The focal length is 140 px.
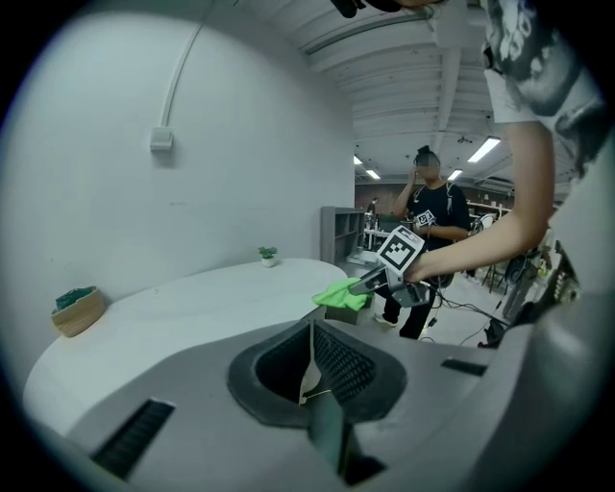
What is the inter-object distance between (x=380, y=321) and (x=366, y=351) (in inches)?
74.95

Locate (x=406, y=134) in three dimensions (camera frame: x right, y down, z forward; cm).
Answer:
(181.8, -208.4, 195.6)

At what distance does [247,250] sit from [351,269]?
1.060 meters

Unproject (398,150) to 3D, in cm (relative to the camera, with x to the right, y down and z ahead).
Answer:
(219.1, -235.5, 280.9)

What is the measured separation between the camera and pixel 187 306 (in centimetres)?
34.9

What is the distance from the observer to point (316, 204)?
1213mm

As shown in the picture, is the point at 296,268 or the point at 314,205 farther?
the point at 314,205

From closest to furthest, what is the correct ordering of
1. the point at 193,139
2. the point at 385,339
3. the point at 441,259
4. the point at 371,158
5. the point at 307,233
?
the point at 385,339 → the point at 441,259 → the point at 193,139 → the point at 307,233 → the point at 371,158

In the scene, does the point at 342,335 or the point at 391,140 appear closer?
the point at 342,335

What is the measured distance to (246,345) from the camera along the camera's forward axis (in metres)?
0.065

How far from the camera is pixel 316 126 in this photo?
41.54 inches

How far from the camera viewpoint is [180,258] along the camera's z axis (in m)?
0.502

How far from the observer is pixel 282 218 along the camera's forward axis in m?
0.946

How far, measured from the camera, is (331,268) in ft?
2.092

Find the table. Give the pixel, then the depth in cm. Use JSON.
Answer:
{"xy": [191, 298], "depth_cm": 38.9}

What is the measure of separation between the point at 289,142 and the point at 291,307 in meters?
1.021

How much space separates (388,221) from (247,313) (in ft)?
11.728

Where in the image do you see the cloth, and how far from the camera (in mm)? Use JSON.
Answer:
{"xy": [340, 293], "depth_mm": 368}

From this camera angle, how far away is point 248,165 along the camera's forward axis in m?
0.686
